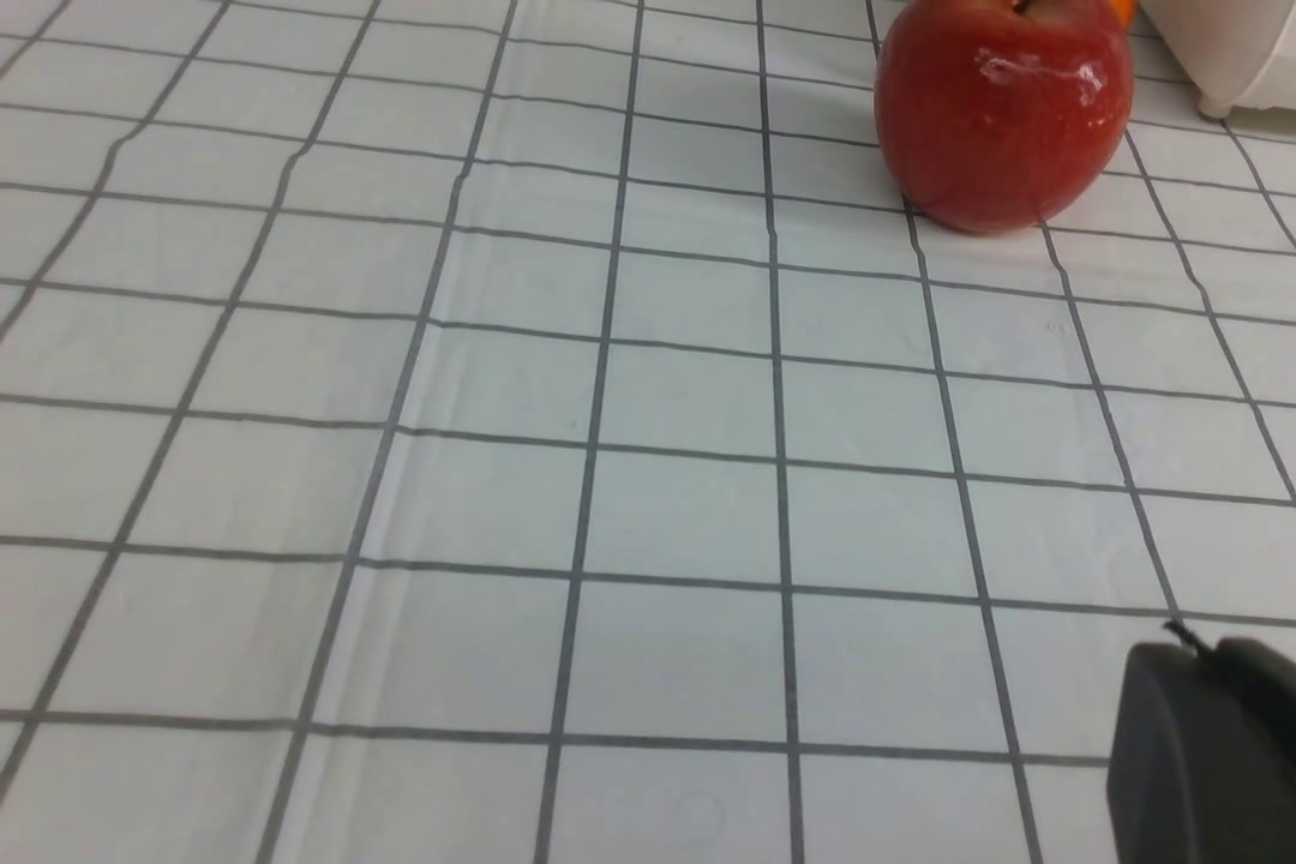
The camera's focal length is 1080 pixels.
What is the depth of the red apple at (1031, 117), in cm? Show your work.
Physical size ≈ 7.7 cm
Edge pixels: (875, 117), (1128, 117)
Apparent size = 1128 - 875 = 253 px
Depth = focal length * physical size / apparent size = 1080 * 7.7 / 253 = 32.9 cm
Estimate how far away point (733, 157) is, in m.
0.37
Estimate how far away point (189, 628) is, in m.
0.21
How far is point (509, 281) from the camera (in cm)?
30.5
